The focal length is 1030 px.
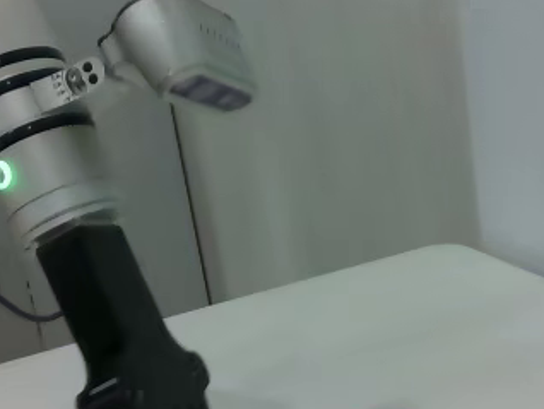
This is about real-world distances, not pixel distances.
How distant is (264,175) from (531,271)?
58.2 centimetres

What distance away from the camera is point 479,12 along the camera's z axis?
79.0 centimetres

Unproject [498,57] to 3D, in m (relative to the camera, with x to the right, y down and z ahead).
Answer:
(0.170, -0.110, 0.781)

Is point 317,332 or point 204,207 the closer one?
point 317,332

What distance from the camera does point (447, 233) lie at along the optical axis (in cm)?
97.9

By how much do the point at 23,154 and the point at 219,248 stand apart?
1140 millimetres

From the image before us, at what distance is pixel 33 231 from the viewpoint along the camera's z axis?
0.43 metres

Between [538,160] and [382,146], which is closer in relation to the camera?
[538,160]

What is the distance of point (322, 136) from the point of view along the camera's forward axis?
1.17m

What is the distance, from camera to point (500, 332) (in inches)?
27.32

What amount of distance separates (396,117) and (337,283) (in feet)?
0.84

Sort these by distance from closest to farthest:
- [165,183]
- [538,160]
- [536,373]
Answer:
1. [536,373]
2. [538,160]
3. [165,183]

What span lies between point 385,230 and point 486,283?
12.22 inches

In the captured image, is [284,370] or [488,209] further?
[488,209]

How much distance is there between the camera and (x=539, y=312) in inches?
28.28

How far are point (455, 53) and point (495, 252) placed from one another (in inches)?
7.19

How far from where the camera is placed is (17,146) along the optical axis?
438 millimetres

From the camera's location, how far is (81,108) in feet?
1.48

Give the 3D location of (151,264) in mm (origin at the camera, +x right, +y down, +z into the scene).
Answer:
(-183, 91, 1566)

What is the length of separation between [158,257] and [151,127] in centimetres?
20.0

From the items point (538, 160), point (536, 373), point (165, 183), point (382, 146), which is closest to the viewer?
point (536, 373)

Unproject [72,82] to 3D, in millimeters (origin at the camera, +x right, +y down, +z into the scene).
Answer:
(-85, -52, 446)

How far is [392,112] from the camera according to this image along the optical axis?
3.360 feet
